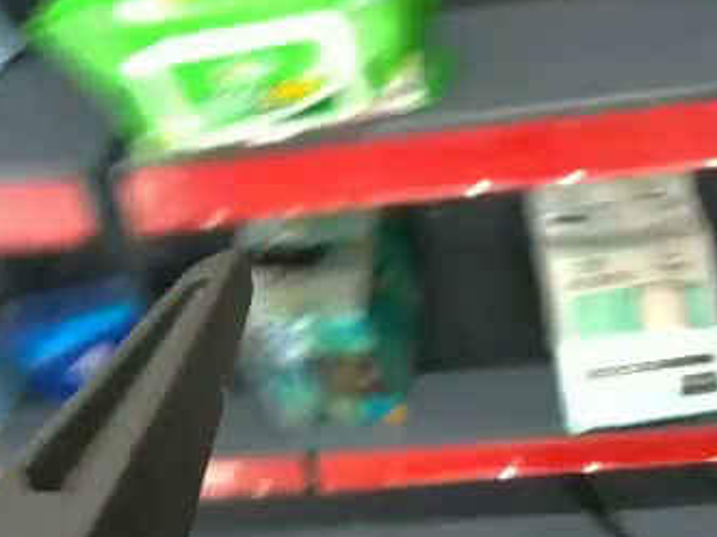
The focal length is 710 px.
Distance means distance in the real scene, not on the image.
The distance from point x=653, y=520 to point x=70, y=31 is 94.5 cm.
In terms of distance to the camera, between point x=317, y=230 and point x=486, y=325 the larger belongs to point x=486, y=325.
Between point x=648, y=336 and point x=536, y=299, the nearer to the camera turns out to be point x=648, y=336.
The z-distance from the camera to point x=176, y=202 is 50.5 cm.
